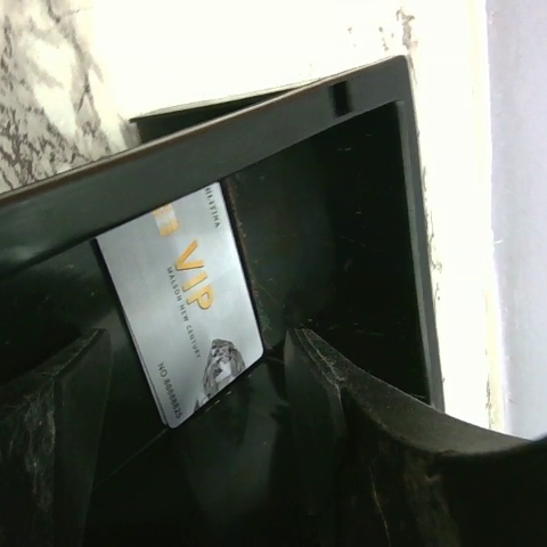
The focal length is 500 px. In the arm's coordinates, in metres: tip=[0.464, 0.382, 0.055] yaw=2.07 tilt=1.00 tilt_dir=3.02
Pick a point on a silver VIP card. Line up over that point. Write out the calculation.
Silver VIP card: at (185, 301)
Where the gripper would land: (142, 322)
Gap right in the picture: about 0.019 m
Gap up in the picture: about 0.005 m
Picture right, in the arm's axes = (cos(yaw), sin(yaw)) = (cos(2.07), sin(2.07)) = (-0.479, 0.878)
Picture up, in the arm's axes = (-sin(yaw), cos(yaw)) = (-0.878, -0.479)
Move = gap right * picture right + gap up * picture up = 0.019 * (-0.479, 0.878) + 0.005 * (-0.878, -0.479) = (-0.013, 0.014) m
New position = tip + move = (0.464, 0.382) + (-0.013, 0.014) = (0.451, 0.396) m
Length of the move = sqrt((-0.013)^2 + 0.014^2) = 0.019 m
Lined up already (within 0.02 m)? 0.019 < 0.02, so yes
